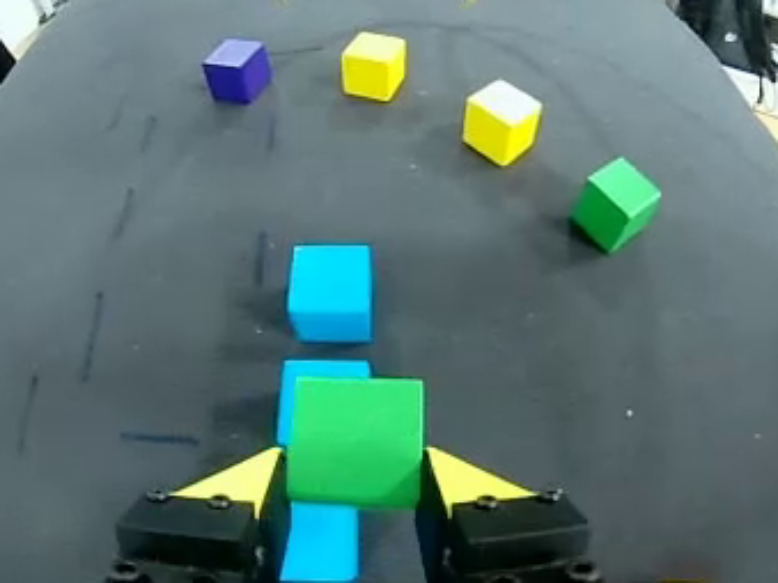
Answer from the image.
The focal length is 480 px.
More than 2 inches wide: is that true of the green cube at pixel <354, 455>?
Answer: No.
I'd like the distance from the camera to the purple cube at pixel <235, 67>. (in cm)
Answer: 26.9
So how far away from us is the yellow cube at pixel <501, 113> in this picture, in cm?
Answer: 23.0
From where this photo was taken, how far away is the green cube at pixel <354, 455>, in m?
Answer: 0.102
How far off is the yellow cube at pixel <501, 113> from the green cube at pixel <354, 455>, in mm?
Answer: 192
